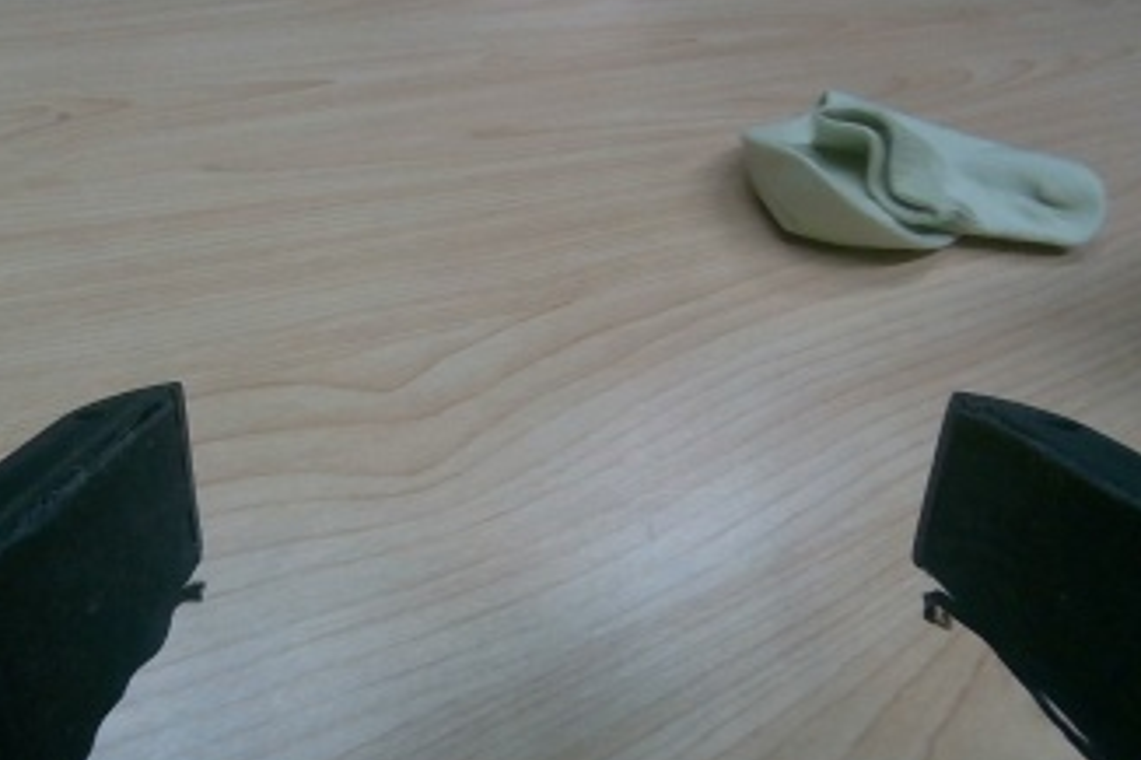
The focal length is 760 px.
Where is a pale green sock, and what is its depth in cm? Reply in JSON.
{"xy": [901, 201], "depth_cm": 25.1}
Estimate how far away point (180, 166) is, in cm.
23.9
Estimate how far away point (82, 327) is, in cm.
18.4
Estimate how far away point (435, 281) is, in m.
0.209
